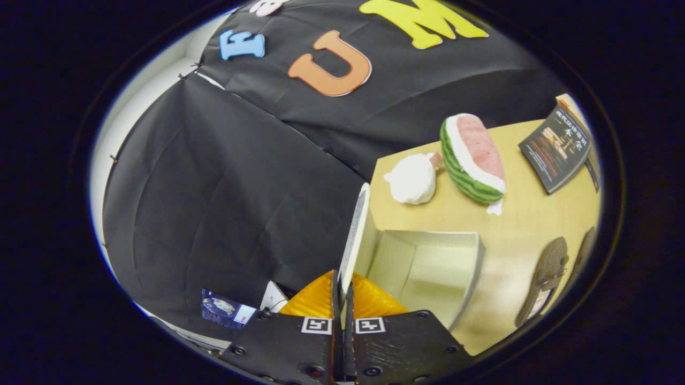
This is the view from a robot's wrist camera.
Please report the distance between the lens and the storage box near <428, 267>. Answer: about 359 mm
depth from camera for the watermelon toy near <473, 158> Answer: about 303 mm
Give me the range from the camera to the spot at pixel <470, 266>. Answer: about 282 mm
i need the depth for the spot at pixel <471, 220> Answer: about 354 mm
